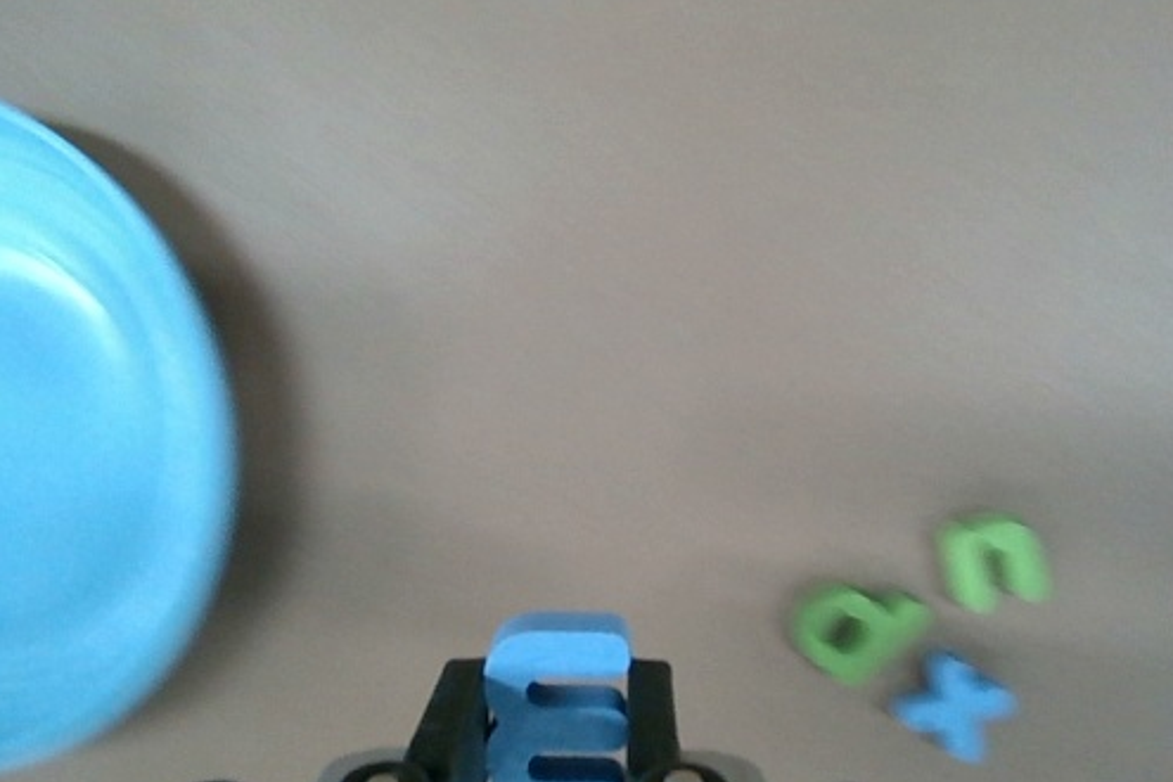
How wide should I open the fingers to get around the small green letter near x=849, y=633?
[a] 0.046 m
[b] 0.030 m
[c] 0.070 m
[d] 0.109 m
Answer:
[b] 0.030 m
